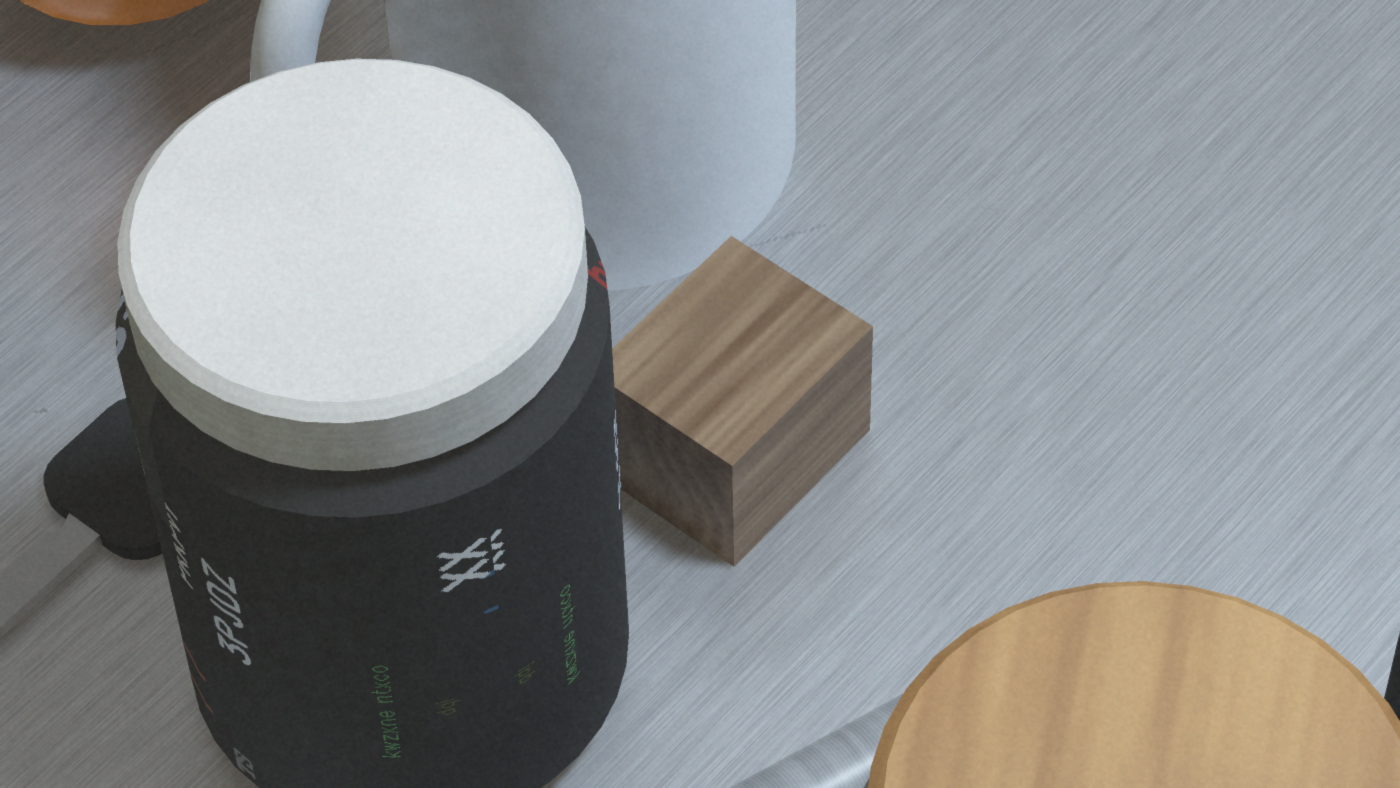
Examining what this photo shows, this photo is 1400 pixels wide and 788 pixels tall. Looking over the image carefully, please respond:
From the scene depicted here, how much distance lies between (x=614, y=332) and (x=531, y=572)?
113 millimetres

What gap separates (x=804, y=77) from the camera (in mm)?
690

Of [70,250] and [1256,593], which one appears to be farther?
[70,250]

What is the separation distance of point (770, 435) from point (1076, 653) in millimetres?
152

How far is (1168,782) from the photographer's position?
45.3cm

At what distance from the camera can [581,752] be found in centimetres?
60.0

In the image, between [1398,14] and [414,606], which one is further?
[1398,14]

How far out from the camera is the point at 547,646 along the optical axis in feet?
1.86

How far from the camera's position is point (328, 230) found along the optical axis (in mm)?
528

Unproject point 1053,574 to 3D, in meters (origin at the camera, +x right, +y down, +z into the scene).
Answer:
(0.058, 0.029, 0.625)

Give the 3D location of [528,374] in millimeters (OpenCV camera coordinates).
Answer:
(-23, -3, 521)

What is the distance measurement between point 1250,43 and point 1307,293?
5.7 cm

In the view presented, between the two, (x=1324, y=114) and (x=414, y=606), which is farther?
(x=1324, y=114)

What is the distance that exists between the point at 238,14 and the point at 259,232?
18.1 cm

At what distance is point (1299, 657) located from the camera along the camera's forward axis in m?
0.46

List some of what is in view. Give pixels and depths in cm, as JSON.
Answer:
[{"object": "jar", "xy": [378, 429], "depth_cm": 51.3}]

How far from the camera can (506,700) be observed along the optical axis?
57.1 centimetres

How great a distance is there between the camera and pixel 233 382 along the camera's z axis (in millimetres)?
513
